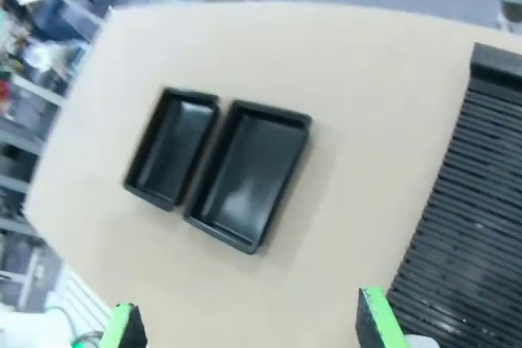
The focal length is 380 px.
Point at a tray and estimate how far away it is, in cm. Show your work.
Position in the image: (252, 161)
Edge pixels: (220, 238), (275, 109)
Span in the image = √((275 - 220)² + (238 - 109)²) = 140 px
True span ≈ 18.7 cm
Depth = focal length · true span / span in the image = 380 · 18.7 / 140 = 50.8 cm
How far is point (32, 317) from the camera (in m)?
0.80
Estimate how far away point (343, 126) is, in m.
0.47
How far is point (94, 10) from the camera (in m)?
2.92
